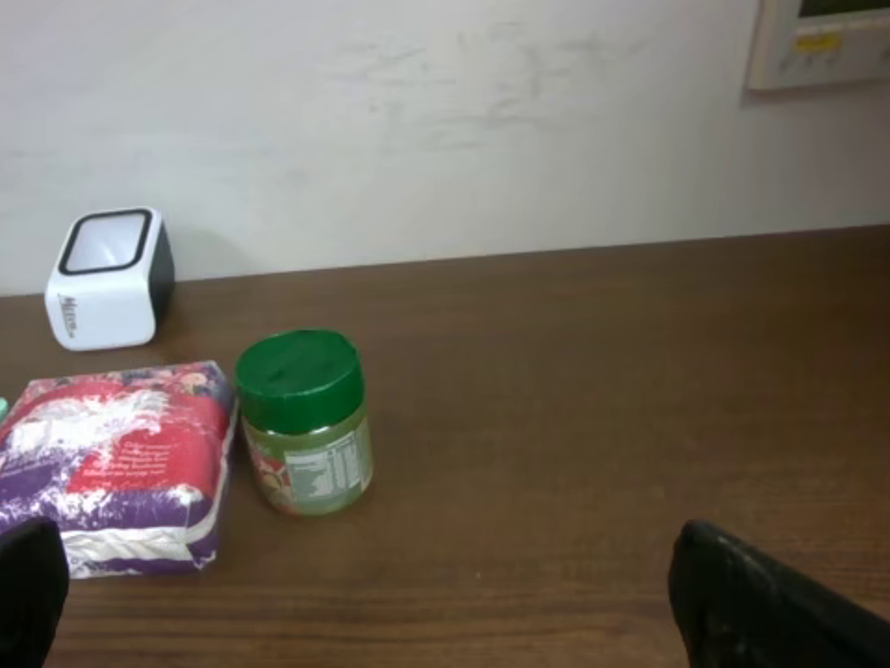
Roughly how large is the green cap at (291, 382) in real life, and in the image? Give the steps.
Physical span ~ 6.1 cm
Opposite edges: (240, 393), (360, 369)
Span in the image = sqrt((360 - 240)**2 + (393 - 369)**2) = 122 px
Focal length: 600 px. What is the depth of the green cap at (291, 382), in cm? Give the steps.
Distance = focal length * physical span / span in the image = 600 * 6.1 / 122 = 30.0 cm
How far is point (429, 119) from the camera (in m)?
0.560
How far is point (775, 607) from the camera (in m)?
0.071
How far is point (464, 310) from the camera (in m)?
0.525
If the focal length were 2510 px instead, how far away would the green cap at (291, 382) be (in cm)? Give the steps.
Distance = focal length * physical span / span in the image = 2510 * 6.1 / 122 = 125.5 cm
